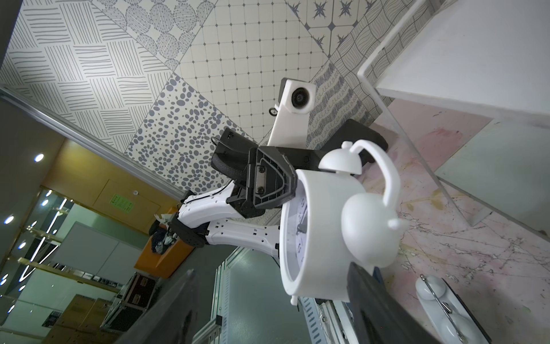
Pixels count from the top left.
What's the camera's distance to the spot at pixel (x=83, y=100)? Around 568 mm
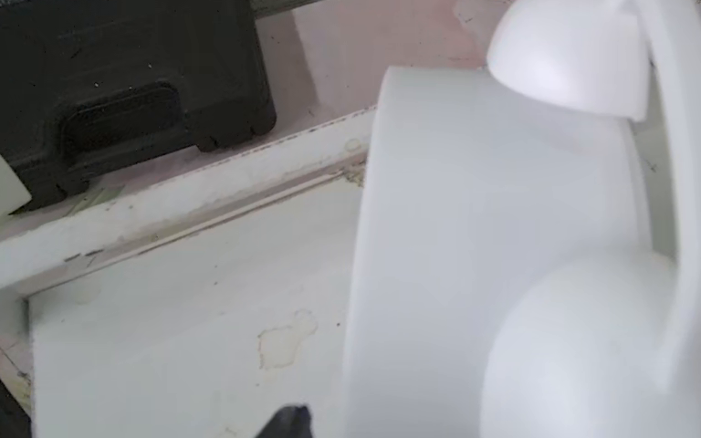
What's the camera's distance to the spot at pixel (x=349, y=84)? Around 621 mm
